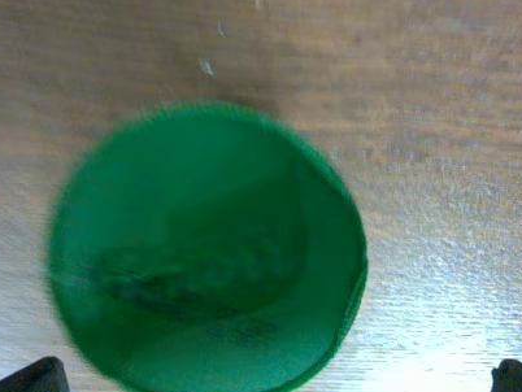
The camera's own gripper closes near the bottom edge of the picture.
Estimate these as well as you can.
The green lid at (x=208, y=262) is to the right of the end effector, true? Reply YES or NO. NO
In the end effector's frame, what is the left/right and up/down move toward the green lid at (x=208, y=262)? left: 1.4 cm and up: 2.6 cm
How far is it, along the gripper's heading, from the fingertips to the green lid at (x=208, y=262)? 0.9 cm
